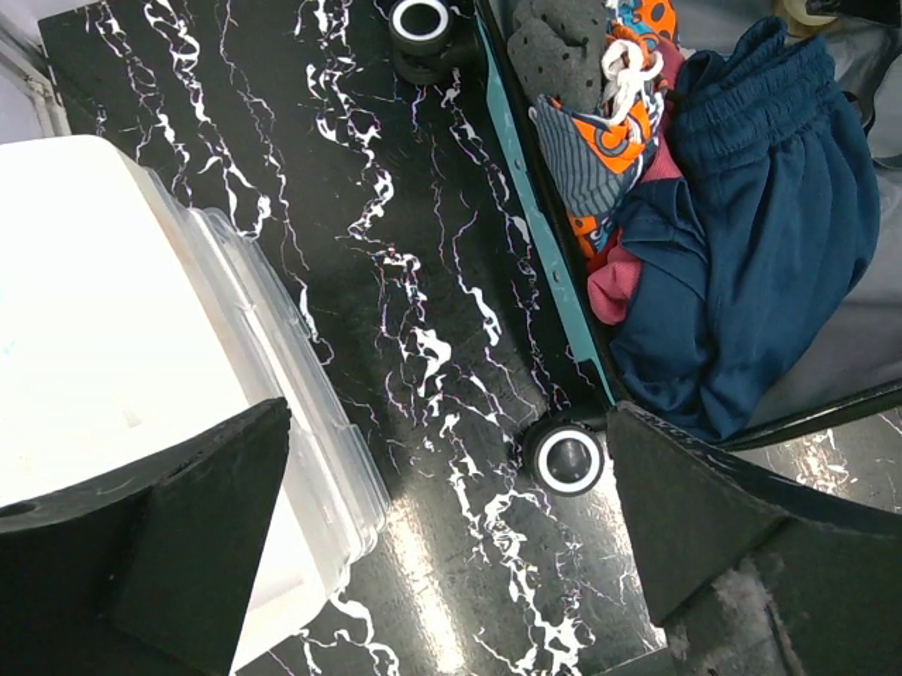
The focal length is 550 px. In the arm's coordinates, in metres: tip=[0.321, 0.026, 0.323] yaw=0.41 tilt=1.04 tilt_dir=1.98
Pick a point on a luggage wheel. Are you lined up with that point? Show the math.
Luggage wheel: pixel (570, 458)
Where the gripper would land, going straight down: (448, 431)
Error right in the picture ≈ 0.091 m
Error up in the picture ≈ -0.019 m
Picture right, in the arm's axes = (cos(yaw), sin(yaw)) = (cos(0.41), sin(0.41)) = (0.917, 0.399)
Picture up, in the arm's axes = (-sin(yaw), cos(yaw)) = (-0.399, 0.917)
Move = error right · picture right + error up · picture up = 0.091 · (0.917, 0.399) + (-0.019) · (-0.399, 0.917) = (0.091, 0.019) m
Goal = tip + move = (0.321, 0.026) + (0.091, 0.019) = (0.412, 0.045) m
Distance to move = √(0.091² + 0.019²) = 0.093 m
Lined up (within 0.02 m)? 0.093 ≥ 0.02, so no
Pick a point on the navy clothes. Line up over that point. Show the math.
Navy clothes: pixel (761, 213)
Where the gripper would land, going straight down: (448, 431)
Error right in the picture ≈ 0.173 m
Error up in the picture ≈ 0.120 m
Picture right, in the arm's axes = (cos(yaw), sin(yaw)) = (cos(0.41), sin(0.41)) = (0.917, 0.399)
Picture up, in the arm's axes = (-sin(yaw), cos(yaw)) = (-0.399, 0.917)
Move = error right · picture right + error up · picture up = 0.173 · (0.917, 0.399) + 0.120 · (-0.399, 0.917) = (0.111, 0.179) m
Goal = tip + move = (0.321, 0.026) + (0.111, 0.179) = (0.432, 0.205) m
Distance to move = √(0.111² + 0.179²) = 0.211 m
Lined up to begin with (within 0.02 m)? 0.211 ≥ 0.02, so no
